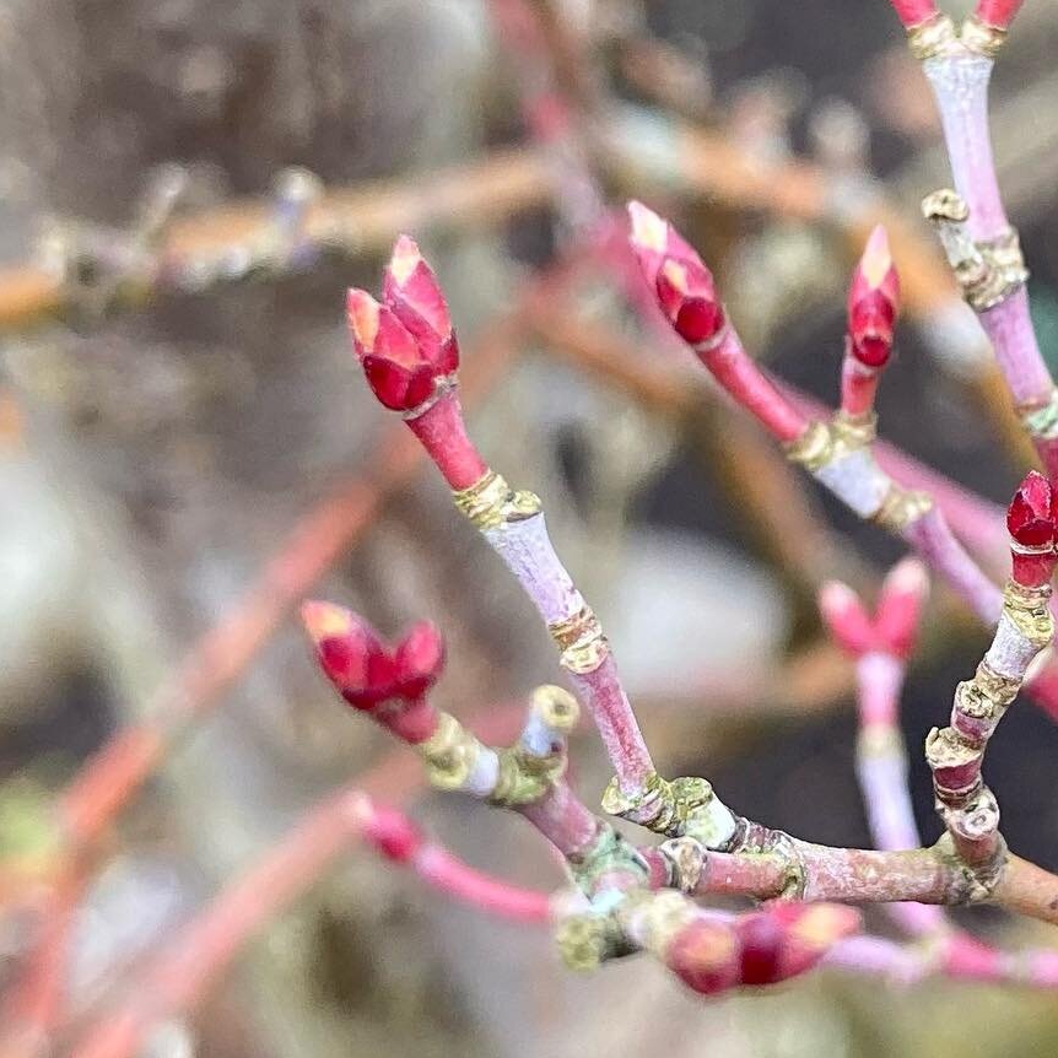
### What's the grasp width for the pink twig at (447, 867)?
0.1 inches

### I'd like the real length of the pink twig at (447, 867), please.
0.6 inches

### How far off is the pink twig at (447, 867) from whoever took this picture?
7.3 inches

